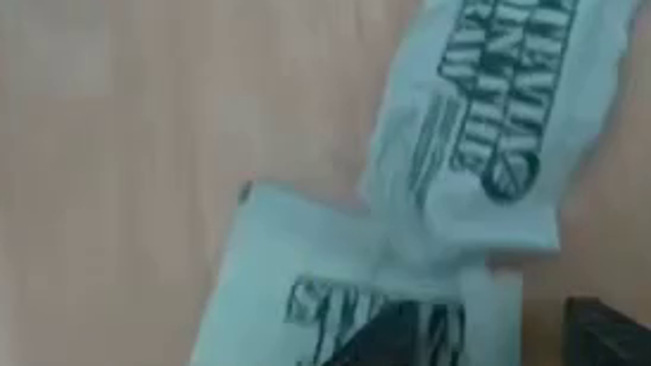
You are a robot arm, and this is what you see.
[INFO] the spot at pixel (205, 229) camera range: 4.7 inches
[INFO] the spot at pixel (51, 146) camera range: 5.0 inches
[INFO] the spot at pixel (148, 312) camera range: 4.8 inches
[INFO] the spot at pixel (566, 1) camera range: 4.1 inches
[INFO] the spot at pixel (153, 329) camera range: 4.7 inches
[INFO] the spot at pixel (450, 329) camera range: 4.2 inches
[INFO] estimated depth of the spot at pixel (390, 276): 4.4 inches
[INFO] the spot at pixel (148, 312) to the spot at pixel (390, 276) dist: 1.5 inches
